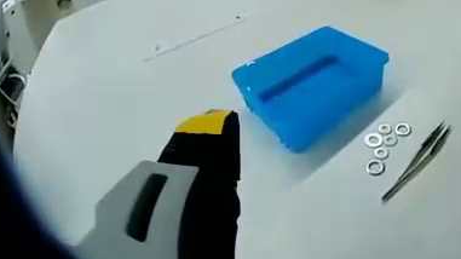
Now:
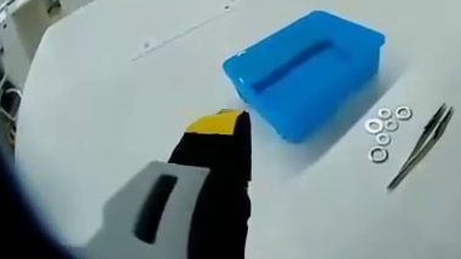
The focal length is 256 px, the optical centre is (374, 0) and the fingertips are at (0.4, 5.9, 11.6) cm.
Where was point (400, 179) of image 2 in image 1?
[395, 191]
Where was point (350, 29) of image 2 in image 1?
[356, 46]
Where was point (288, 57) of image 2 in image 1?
[296, 70]
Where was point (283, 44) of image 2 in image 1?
[292, 56]
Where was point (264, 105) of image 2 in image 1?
[270, 115]
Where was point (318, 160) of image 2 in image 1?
[319, 170]
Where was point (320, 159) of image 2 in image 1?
[320, 168]
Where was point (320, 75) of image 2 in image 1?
[325, 89]
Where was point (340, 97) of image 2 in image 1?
[343, 111]
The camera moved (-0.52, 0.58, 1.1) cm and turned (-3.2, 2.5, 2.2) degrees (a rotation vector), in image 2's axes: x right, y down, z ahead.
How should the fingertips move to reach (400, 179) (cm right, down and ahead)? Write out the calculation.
Match in image 1: (395, 191)
Lens distortion: too large to triangulate
Depth ≈ 19.1 cm
Right of the camera ≈ 2.3 cm
Down from the camera ≈ 16.3 cm
From the fingertips = (right, down, depth) - fingertips = (2.3, 16.3, 19.1) - (0.4, 5.9, 11.6) = (1.9, 10.4, 7.5) cm
Would closing now pinch that exact spot? no
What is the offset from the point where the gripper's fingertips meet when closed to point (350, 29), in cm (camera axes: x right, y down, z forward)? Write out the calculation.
Match in image 1: (356, 46)
Lens distortion: small
Without the rotation = (356, 46) rotated by (3.2, -2.5, -2.2) degrees = (346, 32)
Shift in x = 346 - 350 = -4 px, too small to triangulate
Depth ≈ 33.9 cm
Right of the camera = (x - centre x) · depth / focal length = (350 - 374) · 33.9 / 256 = -3.2 cm
Down from the camera = (y - centre y) · depth / focal length = (29 - 0) · 33.9 / 256 = 3.8 cm
From the fingertips = (right, down, depth) - fingertips = (-3.2, 3.8, 33.9) - (0.4, 5.9, 11.6) = (-3.6, -2.1, 22.3) cm
Would closing now pinch that exact spot? no
